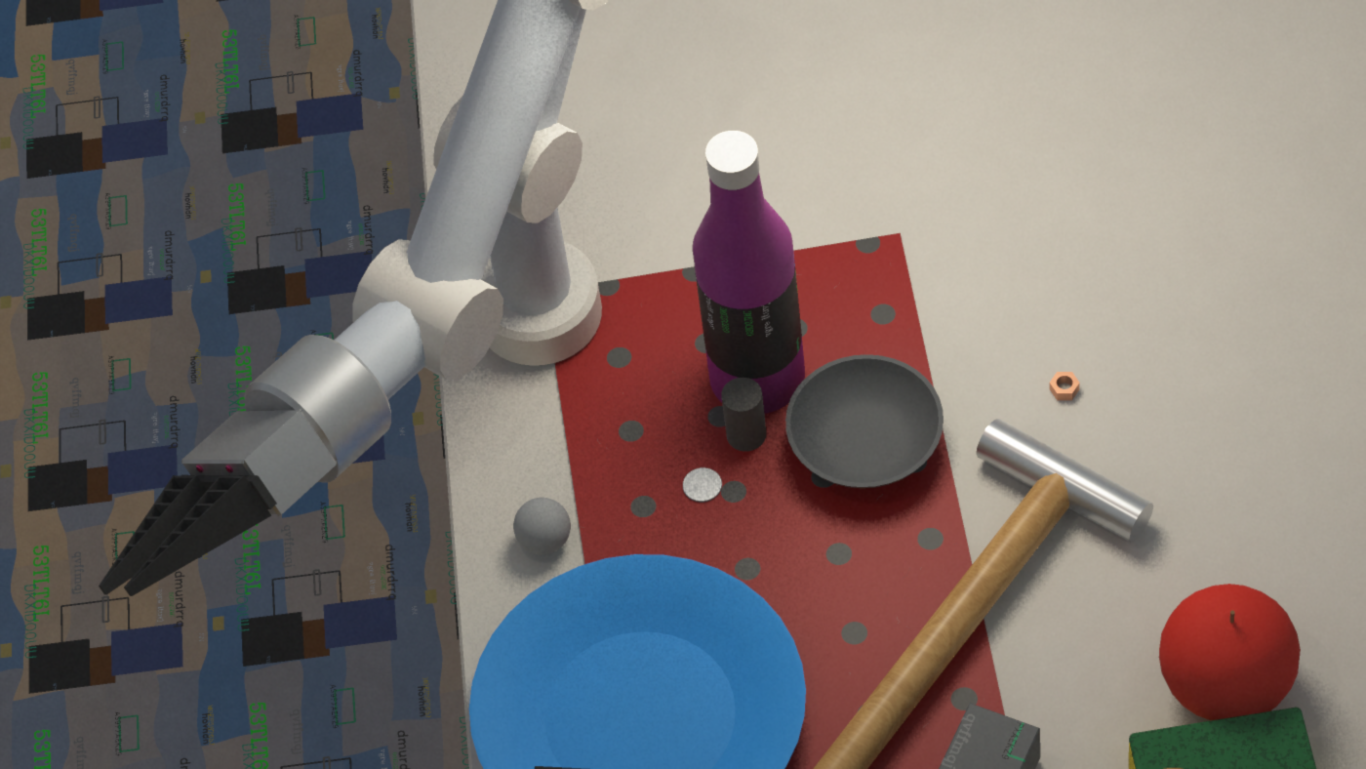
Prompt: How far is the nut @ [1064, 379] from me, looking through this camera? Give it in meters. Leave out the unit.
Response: 2.38

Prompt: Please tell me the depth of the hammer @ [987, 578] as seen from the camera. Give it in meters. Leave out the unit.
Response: 2.28

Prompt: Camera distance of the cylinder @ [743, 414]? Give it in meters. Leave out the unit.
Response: 2.34

